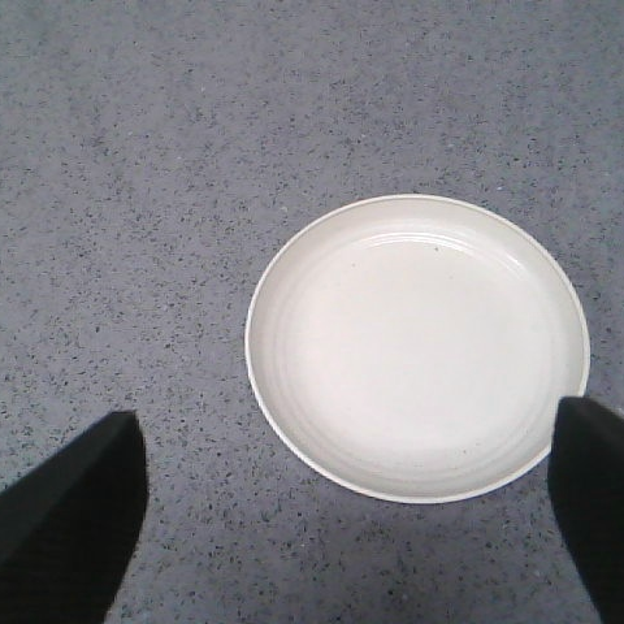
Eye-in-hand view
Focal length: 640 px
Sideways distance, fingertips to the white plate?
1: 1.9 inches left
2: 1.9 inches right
2: 1.9 inches right

